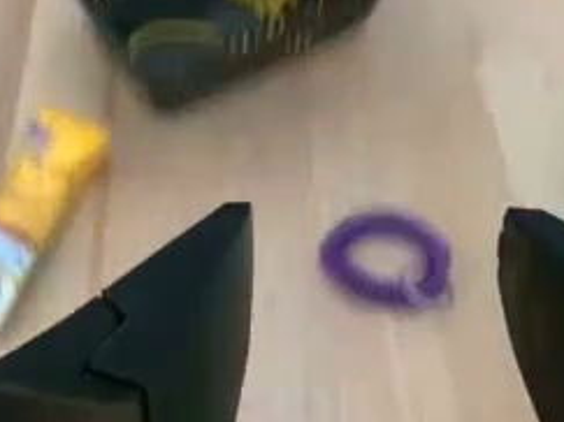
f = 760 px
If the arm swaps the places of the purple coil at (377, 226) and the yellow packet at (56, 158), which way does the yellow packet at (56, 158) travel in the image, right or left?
right

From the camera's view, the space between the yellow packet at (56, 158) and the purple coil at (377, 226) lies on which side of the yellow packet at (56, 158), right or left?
right

